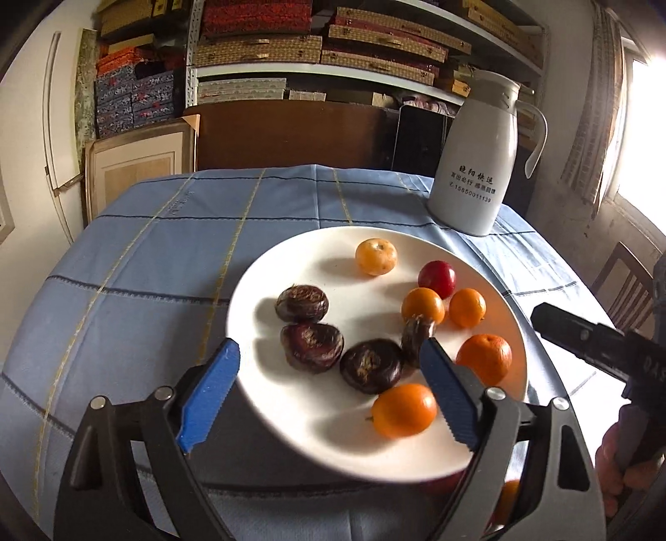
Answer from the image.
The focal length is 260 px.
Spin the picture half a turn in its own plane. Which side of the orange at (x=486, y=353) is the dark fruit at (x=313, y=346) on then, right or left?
right
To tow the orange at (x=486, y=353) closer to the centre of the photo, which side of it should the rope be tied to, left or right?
left
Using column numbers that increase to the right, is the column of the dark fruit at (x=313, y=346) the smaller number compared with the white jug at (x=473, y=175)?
yes
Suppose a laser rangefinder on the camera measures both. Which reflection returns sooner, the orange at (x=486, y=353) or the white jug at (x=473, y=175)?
the orange
